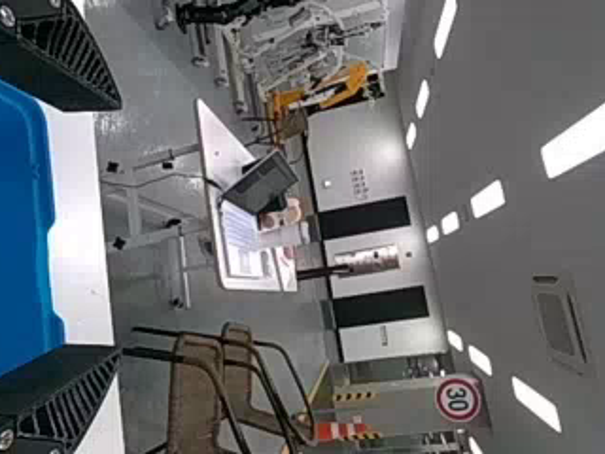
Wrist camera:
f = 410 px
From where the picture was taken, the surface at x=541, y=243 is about 4.05 meters away.
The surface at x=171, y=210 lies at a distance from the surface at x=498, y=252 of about 4.26 meters.
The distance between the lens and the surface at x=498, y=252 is 5.25 meters.
